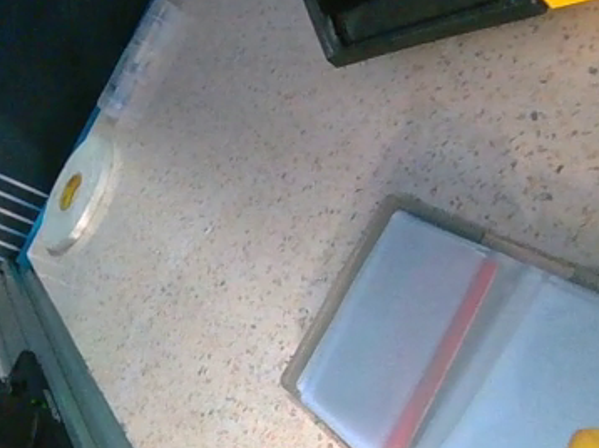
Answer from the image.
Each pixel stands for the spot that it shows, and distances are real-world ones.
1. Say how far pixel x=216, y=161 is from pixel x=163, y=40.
approx. 0.236 m
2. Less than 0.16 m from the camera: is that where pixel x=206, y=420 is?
no
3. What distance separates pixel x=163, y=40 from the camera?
approx. 0.639 m
